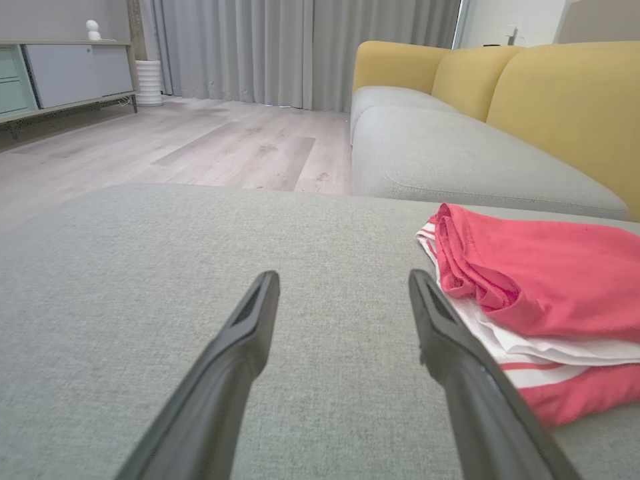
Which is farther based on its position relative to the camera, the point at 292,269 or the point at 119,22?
the point at 119,22

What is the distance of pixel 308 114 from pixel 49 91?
6.451 ft

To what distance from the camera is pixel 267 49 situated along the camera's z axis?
3.341 m

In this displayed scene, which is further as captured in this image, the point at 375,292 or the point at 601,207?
the point at 601,207

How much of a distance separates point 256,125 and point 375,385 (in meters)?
2.634

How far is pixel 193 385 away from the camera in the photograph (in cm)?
6.4

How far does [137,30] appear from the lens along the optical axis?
279.2 centimetres

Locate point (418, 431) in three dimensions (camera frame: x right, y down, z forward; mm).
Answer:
(51, 100, 161)

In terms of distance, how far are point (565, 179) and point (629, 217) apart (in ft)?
0.487

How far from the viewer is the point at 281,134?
2.400 m

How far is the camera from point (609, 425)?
162 mm

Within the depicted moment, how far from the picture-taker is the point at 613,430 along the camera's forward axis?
15.9cm

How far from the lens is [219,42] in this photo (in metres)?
3.357

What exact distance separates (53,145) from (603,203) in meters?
2.370

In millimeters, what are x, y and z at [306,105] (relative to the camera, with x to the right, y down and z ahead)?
(-141, -1436, 3534)

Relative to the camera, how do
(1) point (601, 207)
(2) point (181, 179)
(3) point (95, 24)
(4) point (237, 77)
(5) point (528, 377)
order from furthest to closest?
(4) point (237, 77) → (3) point (95, 24) → (2) point (181, 179) → (1) point (601, 207) → (5) point (528, 377)

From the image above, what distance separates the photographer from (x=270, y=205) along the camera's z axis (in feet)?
1.298

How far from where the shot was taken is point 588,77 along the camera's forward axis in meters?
0.864

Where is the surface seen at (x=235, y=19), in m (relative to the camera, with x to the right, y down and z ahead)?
(-0.822, -2.141, 3.255)

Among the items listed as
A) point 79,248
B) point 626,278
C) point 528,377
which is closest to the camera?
point 528,377

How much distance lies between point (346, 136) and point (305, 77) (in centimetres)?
134.6

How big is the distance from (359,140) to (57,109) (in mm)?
1828

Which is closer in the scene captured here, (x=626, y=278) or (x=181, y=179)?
(x=626, y=278)
